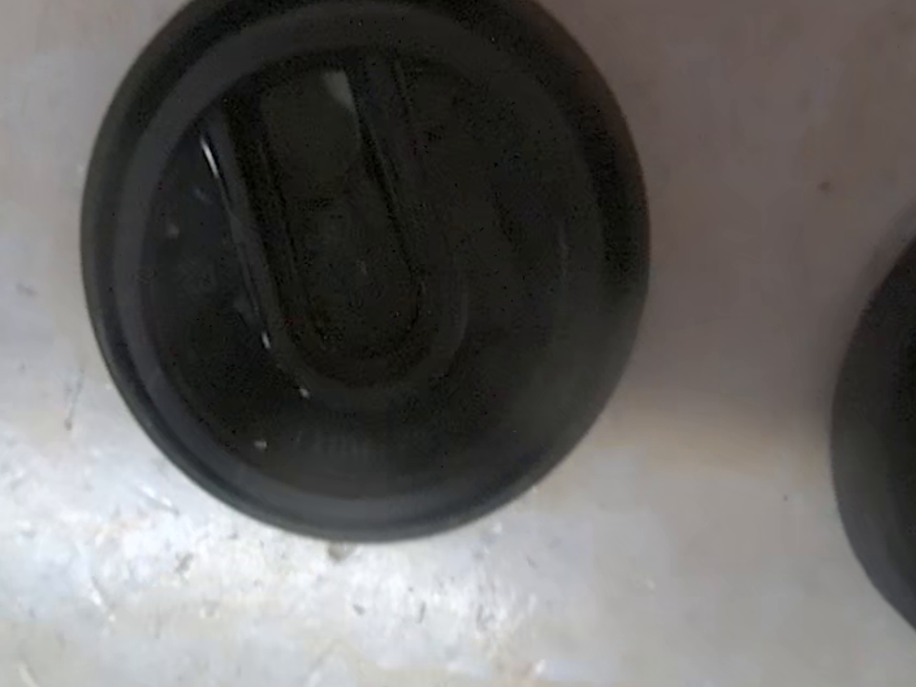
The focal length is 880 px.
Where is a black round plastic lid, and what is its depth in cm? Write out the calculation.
Position in the image: (366, 210)
Endpoints: (85, 268), (644, 212)
Size in the image = sqrt((644 - 85)^2 + (268 - 212)^2) = 562 px
True size: about 8.6 cm
Depth = focal length * true size / size in the image = 880 * 8.6 / 562 = 13.5 cm
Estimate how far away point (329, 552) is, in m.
0.158
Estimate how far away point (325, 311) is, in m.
0.135
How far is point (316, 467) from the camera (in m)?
0.138
